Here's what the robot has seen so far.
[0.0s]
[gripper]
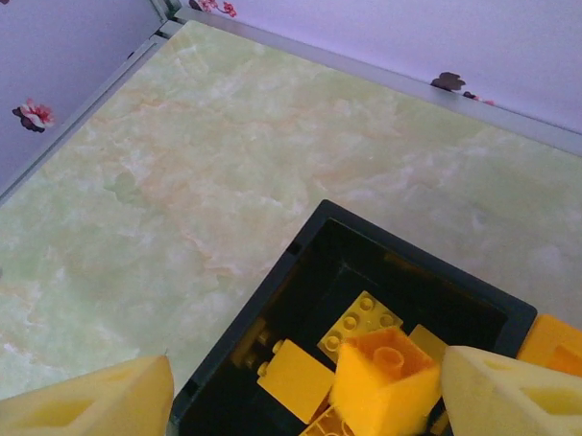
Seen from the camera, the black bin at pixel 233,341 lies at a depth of 0.19m.
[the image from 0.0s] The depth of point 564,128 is 0.29m.
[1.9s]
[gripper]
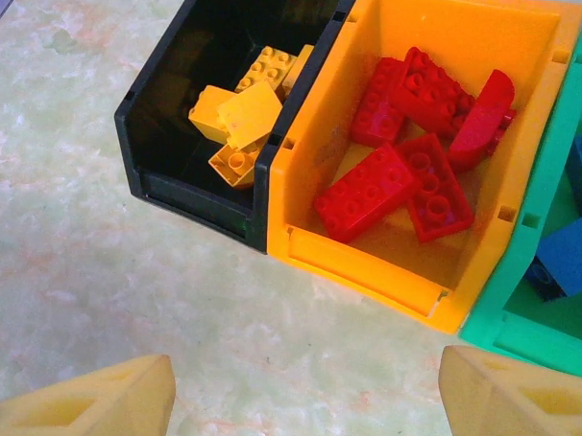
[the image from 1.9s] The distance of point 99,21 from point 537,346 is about 0.49m.
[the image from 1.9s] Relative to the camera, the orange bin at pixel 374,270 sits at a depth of 0.21m.
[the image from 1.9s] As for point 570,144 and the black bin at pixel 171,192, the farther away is the black bin at pixel 171,192.
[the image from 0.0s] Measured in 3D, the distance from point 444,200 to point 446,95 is 0.12m.
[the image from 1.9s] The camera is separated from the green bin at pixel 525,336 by 0.18m.
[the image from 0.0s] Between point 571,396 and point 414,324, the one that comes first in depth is point 571,396.
